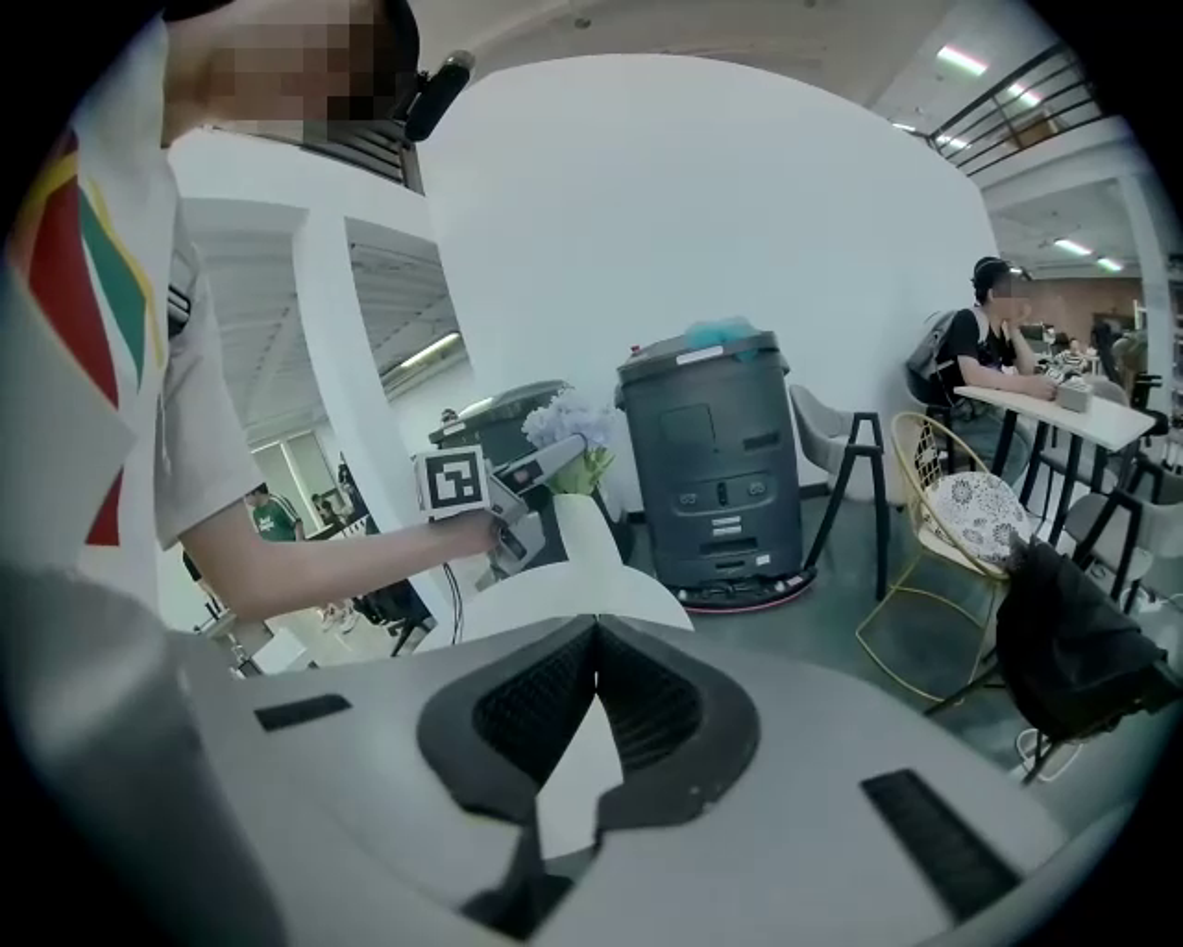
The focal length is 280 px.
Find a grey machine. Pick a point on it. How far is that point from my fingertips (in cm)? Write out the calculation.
Where the fingertips would meet: at (577, 608), depth ≈ 10.7 cm
Grey machine: at (712, 455), depth ≈ 85.5 cm
Forward = object depth − fingertip depth = 85.5 − 10.7 = 74.8 cm
Right of the fingertips ≈ 38.4 cm
Down from the fingertips ≈ -12.0 cm
Distance = √(forward² + right² + down²) = √(74.8² + 38.4² + (-12.0)²) = 84.9 cm
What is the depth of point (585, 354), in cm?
157.4
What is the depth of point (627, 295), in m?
1.385
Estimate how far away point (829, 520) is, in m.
0.884
